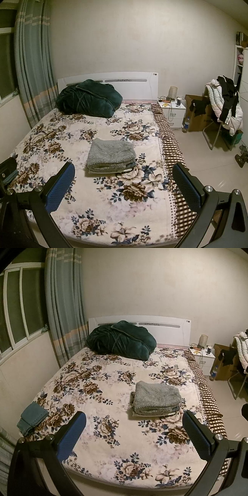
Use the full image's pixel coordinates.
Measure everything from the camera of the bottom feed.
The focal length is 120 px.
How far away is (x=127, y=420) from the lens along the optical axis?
2.470ft

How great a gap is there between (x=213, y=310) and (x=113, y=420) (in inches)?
84.53

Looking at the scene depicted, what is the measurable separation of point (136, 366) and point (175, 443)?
91.2 centimetres

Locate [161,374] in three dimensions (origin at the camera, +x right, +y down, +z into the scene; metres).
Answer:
(0.377, 0.025, 1.150)

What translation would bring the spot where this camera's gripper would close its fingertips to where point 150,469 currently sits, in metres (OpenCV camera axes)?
(0.121, 0.487, 0.331)

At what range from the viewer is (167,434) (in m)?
0.631

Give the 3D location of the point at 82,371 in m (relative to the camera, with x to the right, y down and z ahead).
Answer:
(-0.458, -0.006, 1.248)

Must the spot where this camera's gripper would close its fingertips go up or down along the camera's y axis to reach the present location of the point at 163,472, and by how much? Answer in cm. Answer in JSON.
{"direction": "down", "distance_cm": 50.0}

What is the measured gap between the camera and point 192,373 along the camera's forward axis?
3.734ft

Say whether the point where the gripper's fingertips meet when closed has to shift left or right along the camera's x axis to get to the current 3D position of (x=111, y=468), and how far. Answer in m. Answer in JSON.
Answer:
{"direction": "left", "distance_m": 0.098}

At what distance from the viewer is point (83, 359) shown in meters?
1.475

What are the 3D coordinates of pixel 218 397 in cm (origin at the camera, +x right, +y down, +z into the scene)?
(149.1, 38.8, 138.4)

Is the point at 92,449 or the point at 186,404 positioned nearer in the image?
the point at 92,449

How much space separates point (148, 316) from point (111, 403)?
4.883 ft

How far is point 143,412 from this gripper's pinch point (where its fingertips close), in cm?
64.2

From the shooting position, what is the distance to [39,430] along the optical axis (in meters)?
0.652

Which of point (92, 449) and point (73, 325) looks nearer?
point (92, 449)

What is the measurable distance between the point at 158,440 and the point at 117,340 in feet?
3.985

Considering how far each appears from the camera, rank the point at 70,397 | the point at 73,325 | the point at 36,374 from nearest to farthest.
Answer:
the point at 70,397
the point at 36,374
the point at 73,325

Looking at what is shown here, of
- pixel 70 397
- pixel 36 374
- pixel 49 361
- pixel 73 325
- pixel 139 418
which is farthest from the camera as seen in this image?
pixel 73 325

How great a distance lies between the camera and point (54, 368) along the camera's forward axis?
4.884 ft

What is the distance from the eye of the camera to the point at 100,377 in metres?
1.146

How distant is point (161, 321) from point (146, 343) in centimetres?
55.8

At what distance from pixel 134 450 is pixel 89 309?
7.105 ft

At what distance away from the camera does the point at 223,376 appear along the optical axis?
1.574 meters

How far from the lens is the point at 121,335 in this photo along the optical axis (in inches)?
58.03

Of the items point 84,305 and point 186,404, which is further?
point 84,305
